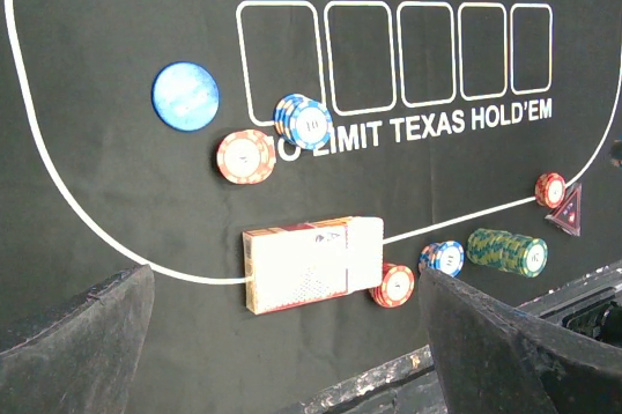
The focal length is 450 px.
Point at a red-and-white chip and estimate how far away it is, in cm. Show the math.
Position in the image: (549, 186)
Edges: (550, 174), (550, 207)
Span in pixels = 207 - 174 = 33 px
Physical span ~ 4.0 cm
Distance from the camera = focal length * physical span / span in pixels = 450 * 4.0 / 33 = 54.5 cm
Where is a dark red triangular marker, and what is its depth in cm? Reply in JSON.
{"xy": [565, 217], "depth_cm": 57.1}
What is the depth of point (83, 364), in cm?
9.7
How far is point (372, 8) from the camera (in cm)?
39.7
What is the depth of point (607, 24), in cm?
56.3
